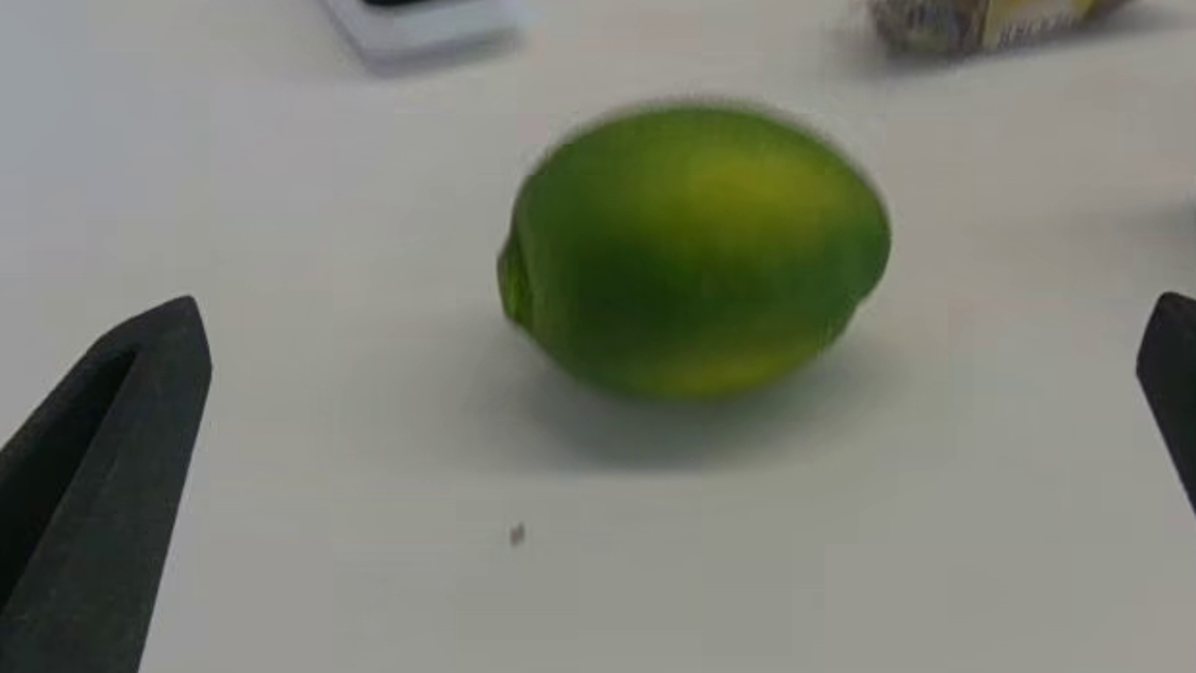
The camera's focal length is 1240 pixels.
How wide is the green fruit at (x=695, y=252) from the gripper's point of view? Just about 85 mm.
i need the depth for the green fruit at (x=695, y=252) It's roughly 255 mm from the lens.
